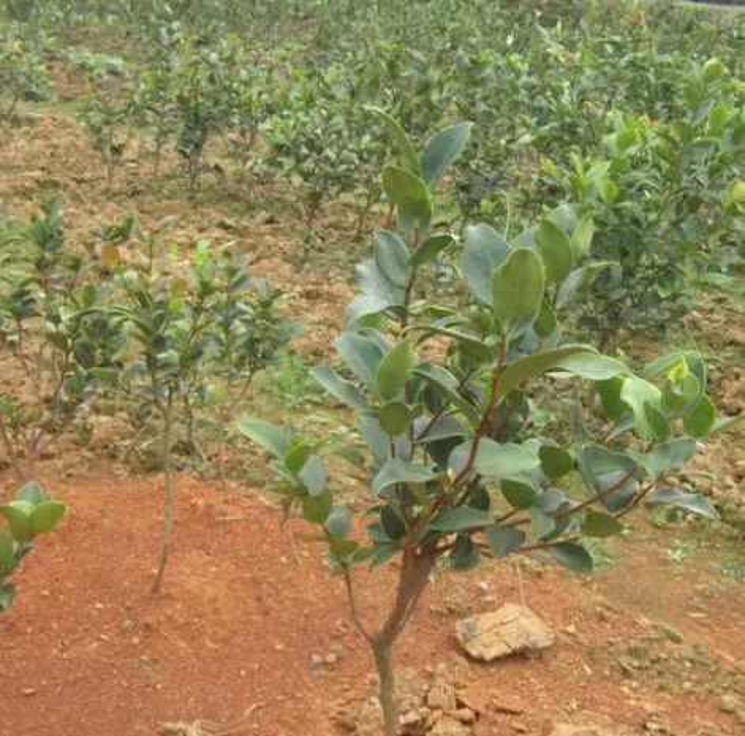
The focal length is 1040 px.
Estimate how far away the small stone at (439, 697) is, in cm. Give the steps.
Opposite edges: (441, 678), (441, 710)
Physical span ≈ 8.1 cm
Span in pixels = 710 − 678 = 32 px
Depth = focal length × physical span / span in pixels = 1040 × 8.1 / 32 = 263.2 cm
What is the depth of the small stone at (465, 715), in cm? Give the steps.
Opposite edges: (451, 714), (476, 716)
Physical span ≈ 6.3 cm
Span in pixels = √((476 − 451)² + (716 − 714)²) = 25 px
Depth = focal length × physical span / span in pixels = 1040 × 6.3 / 25 = 262.1 cm
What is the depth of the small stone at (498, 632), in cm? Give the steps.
Opposite edges: (456, 643), (546, 622)
Physical span ≈ 25.8 cm
Span in pixels = √((546 − 456)² + (643 − 622)²) = 92 px
Depth = focal length × physical span / span in pixels = 1040 × 25.8 / 92 = 291.7 cm
